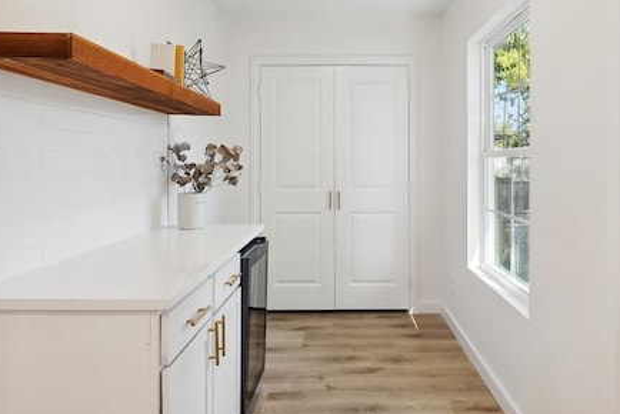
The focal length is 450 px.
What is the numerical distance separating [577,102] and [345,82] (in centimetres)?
243

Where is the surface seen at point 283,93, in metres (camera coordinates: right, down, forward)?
(-0.22, -0.97, 3.81)

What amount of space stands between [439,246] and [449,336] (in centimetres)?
79

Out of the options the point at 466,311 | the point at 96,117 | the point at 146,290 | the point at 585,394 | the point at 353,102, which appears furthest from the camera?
the point at 353,102

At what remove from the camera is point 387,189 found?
3819 millimetres

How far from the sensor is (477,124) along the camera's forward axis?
2.90 m

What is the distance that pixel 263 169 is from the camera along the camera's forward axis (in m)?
3.86

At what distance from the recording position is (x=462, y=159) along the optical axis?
306cm

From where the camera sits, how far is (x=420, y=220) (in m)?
3.81

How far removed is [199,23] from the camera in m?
3.09

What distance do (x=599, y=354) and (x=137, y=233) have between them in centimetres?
195

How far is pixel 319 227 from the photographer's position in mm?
3897

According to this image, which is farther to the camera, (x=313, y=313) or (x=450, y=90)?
(x=313, y=313)

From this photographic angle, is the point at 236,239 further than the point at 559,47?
Yes

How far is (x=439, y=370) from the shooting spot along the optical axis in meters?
2.78

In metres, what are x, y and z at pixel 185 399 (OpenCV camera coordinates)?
(-0.35, 0.55, 1.37)

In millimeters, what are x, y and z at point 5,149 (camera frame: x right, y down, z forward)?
(-879, -172, 1379)

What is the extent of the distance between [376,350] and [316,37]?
2.51m

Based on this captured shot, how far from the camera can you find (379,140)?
3.79m

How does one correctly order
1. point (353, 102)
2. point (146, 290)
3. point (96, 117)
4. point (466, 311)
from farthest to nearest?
point (353, 102), point (466, 311), point (96, 117), point (146, 290)

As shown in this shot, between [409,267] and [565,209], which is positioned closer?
[565,209]

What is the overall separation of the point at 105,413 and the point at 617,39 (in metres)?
1.74

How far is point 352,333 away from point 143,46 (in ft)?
7.87
